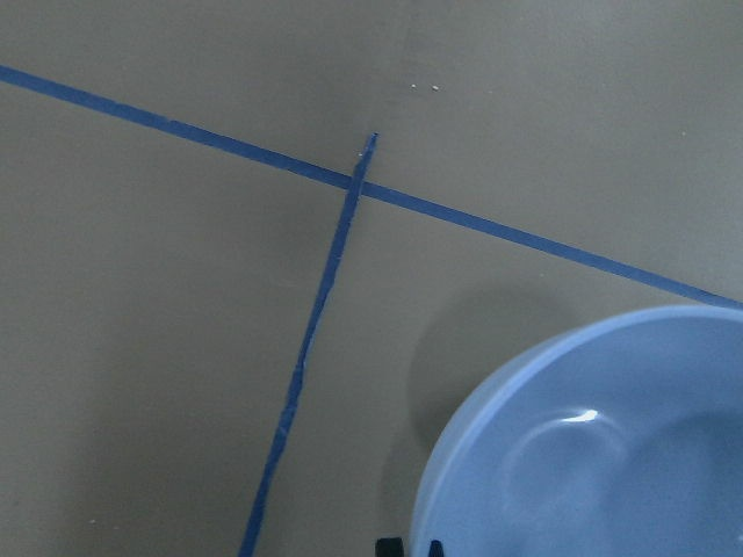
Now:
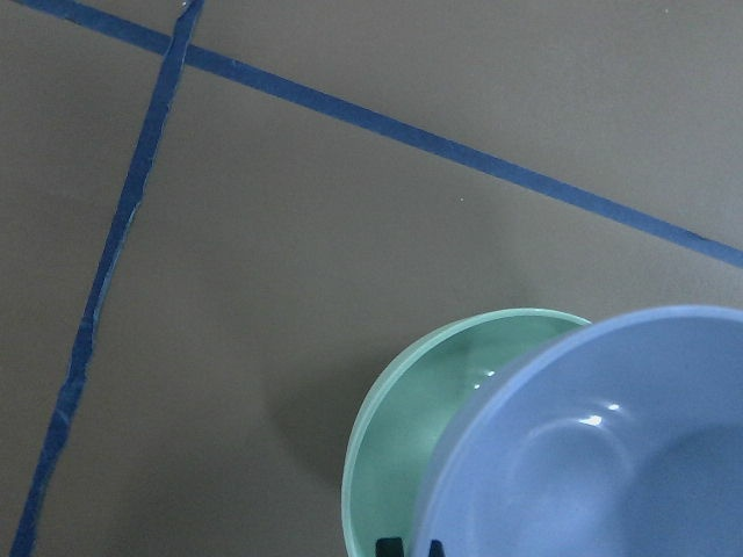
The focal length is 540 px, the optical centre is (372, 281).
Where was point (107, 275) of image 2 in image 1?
[312, 336]
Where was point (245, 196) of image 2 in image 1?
[399, 280]
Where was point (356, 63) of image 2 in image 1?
[470, 186]
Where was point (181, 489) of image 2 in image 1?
[358, 478]
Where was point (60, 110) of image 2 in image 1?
[282, 229]
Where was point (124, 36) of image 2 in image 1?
[321, 178]
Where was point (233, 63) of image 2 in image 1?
[391, 191]
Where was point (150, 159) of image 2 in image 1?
[338, 258]
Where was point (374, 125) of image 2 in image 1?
[482, 228]
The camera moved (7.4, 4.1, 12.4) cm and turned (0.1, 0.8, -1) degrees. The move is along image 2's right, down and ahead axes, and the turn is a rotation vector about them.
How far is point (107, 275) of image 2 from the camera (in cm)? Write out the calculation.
In image 1: (312, 336)
Lens distortion: small
Corrected for the turn = (312, 336) rotated by (-0.1, -0.8, 1) degrees = (303, 336)
Shift in x = 303 - 107 = 196 px
Pixels from centre = 303 - 372 = -69 px
Depth = (focal length * move right - pixels from centre * move ahead) / shift = (540 * 7.4 - (-69) * 12.4) / 196 = (3996 - (-855.6)) / 196 = 4851.6 / 196 = 24.8 cm
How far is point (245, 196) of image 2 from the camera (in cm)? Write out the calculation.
In image 1: (399, 280)
Lens distortion: small
Corrected for the turn = (399, 280) rotated by (-0.1, -0.8, 1) degrees = (391, 281)
Shift in x = 391 - 245 = 146 px
Pixels from centre = 391 - 372 = 19 px
Depth = (focal length * move right - pixels from centre * move ahead) / shift = (540 * 7.4 - 19 * 12.4) / 146 = (3996 - 235.6) / 146 = 3760.4 / 146 = 25.8 cm
